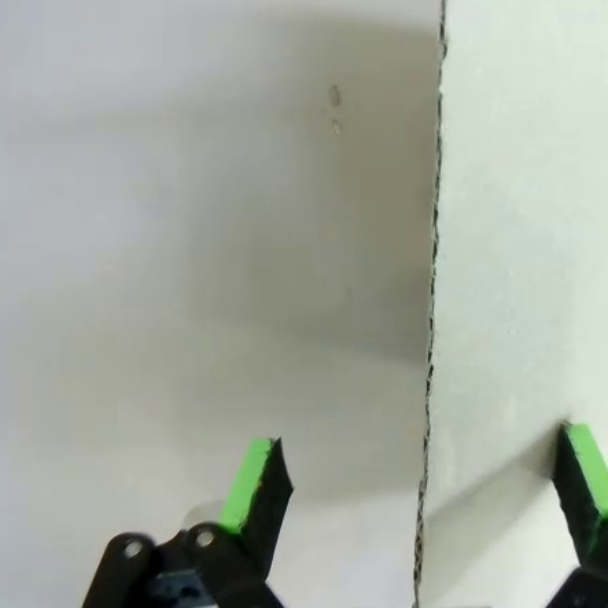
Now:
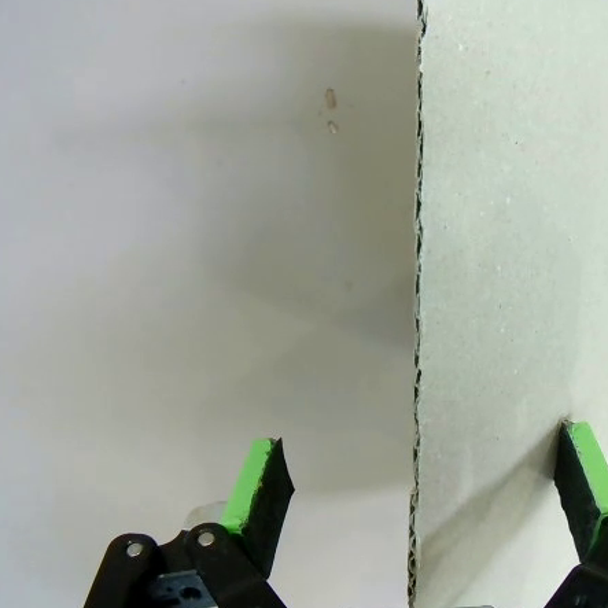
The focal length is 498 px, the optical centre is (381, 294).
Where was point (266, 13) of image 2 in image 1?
[271, 3]
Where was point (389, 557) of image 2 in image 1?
[385, 562]
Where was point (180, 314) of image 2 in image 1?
[174, 322]
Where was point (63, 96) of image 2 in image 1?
[48, 85]
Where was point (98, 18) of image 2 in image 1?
[88, 1]
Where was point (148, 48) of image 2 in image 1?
[143, 36]
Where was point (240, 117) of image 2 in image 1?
[242, 112]
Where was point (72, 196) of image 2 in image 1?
[56, 195]
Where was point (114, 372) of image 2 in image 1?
[102, 384]
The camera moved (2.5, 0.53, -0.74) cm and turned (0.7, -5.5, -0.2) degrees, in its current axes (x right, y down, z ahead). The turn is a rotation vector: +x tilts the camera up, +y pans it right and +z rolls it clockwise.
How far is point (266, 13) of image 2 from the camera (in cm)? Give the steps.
Match in image 1: (271, 3)
Lens distortion: too large to triangulate
Estimated depth ~ 20.9 cm
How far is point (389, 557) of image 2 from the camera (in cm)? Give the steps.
Match in image 1: (385, 562)
Lens distortion: too large to triangulate
Estimated depth ~ 29.5 cm
